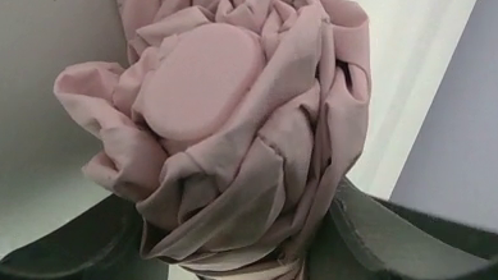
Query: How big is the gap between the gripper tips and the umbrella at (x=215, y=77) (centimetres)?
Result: Approx. 5.5 cm.
